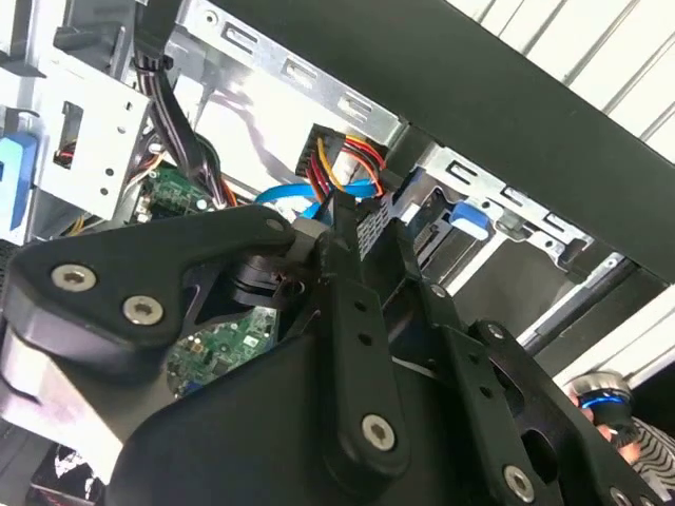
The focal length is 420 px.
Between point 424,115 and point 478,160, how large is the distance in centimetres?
2.6

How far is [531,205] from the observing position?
0.162 metres

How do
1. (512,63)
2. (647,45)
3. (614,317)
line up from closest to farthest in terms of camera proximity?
(512,63) < (614,317) < (647,45)

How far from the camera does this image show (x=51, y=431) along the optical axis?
0.073 m

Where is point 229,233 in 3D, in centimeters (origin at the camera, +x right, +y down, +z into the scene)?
(-2.6, -0.4, 10.2)

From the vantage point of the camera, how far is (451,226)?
18.6 centimetres

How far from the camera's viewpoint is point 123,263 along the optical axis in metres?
0.078

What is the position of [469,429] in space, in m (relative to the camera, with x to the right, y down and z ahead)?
(0.025, 0.033, 0.076)

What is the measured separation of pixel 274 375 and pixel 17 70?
153 mm

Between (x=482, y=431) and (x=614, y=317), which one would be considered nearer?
(x=482, y=431)

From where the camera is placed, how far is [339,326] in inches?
3.30

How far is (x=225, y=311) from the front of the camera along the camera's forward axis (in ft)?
0.345

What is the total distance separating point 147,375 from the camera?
0.070m

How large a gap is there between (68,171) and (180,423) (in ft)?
0.499

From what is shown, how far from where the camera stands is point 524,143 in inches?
5.70

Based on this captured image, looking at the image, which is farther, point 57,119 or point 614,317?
point 614,317

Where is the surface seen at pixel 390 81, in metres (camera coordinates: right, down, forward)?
(0.018, -0.055, 0.137)

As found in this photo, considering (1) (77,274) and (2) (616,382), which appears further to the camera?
(2) (616,382)

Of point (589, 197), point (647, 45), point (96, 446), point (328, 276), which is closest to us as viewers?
point (96, 446)

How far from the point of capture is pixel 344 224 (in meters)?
0.134

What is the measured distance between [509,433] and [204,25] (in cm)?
14.3

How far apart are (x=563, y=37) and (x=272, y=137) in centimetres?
21.7

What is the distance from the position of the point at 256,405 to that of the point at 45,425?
1.53 inches
